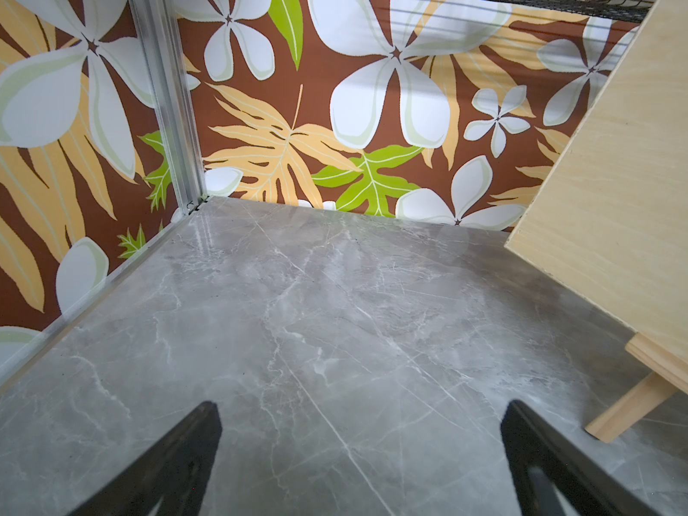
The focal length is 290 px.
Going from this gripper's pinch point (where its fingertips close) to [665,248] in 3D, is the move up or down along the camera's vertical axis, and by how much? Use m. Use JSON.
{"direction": "up", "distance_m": 0.055}

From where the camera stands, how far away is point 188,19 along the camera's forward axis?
15.81 inches

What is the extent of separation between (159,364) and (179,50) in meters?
0.402

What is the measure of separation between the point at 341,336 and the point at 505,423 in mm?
199

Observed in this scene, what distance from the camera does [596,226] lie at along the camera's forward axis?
21.5 centimetres

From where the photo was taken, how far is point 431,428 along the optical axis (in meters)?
0.218

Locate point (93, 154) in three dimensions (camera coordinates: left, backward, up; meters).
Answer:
(0.284, -0.345, 0.111)

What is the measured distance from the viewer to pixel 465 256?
1.339ft

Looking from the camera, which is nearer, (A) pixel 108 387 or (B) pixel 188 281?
(A) pixel 108 387

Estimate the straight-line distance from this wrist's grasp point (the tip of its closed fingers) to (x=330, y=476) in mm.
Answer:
129

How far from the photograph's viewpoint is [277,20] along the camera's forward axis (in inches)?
15.41

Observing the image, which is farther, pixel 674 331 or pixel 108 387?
pixel 108 387

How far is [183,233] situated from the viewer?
0.399 m

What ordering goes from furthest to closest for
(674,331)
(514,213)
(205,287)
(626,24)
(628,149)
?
(514,213), (626,24), (205,287), (628,149), (674,331)

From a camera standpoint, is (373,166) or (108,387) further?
(373,166)

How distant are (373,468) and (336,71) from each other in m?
0.444

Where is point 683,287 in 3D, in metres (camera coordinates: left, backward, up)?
(-0.222, -0.175, -0.018)

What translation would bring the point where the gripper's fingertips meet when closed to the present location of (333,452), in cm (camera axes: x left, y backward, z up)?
(1.2, -10.7, -7.7)

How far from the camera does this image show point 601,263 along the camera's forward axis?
21.1cm

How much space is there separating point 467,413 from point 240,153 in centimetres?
47.4

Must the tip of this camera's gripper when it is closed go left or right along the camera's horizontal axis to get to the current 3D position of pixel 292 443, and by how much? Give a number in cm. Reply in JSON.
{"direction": "left", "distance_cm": 4.1}

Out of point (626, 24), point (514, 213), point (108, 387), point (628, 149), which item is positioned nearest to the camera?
point (628, 149)

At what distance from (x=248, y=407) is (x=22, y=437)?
14.0 cm

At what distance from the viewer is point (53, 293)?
0.321 m

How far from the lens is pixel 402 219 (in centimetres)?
48.0

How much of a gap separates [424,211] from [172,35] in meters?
0.445

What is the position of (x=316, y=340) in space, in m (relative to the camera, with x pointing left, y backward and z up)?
(0.025, -0.275, -0.073)
